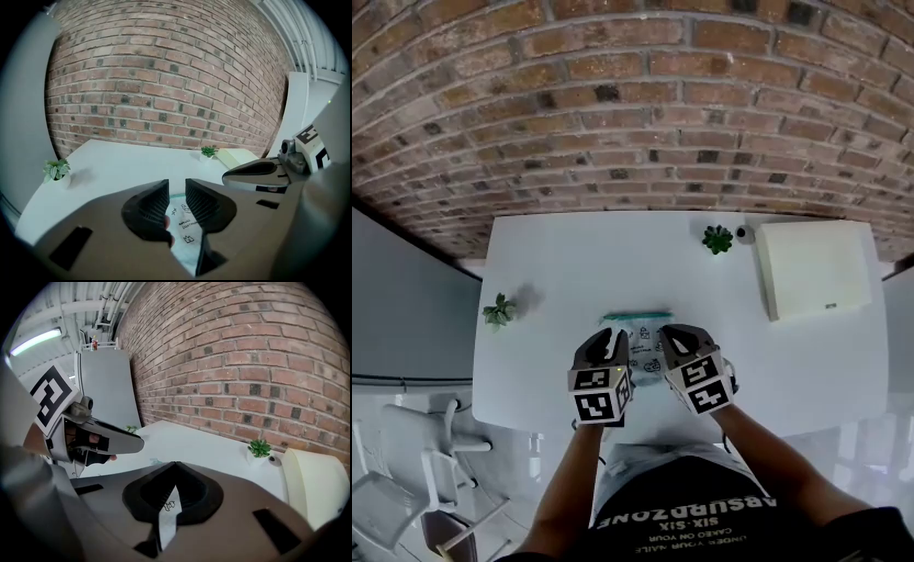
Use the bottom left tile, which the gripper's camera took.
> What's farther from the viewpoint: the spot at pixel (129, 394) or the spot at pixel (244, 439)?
spot at pixel (129, 394)
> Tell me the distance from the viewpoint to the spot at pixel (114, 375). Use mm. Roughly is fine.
634
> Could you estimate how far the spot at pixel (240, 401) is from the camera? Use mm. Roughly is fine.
275
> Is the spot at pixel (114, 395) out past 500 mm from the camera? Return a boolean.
true
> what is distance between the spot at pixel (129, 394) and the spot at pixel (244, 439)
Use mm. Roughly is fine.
1013
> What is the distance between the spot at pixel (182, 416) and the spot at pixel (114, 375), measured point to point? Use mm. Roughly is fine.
778
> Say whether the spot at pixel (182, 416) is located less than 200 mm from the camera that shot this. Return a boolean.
false
